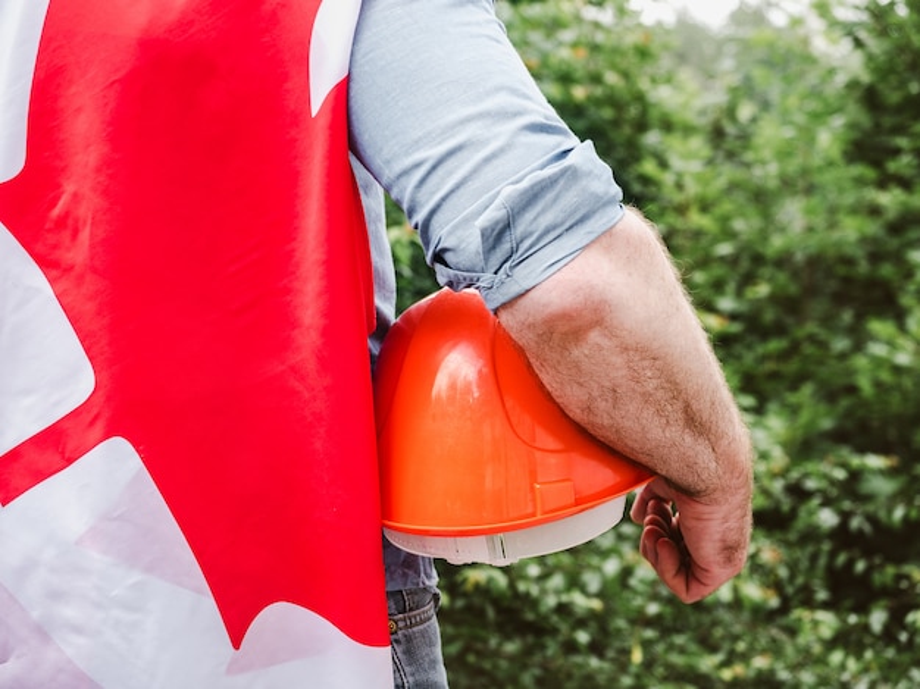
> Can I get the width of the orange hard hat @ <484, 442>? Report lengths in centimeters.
21.0 cm
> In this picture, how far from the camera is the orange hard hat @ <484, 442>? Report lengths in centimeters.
106.2 cm
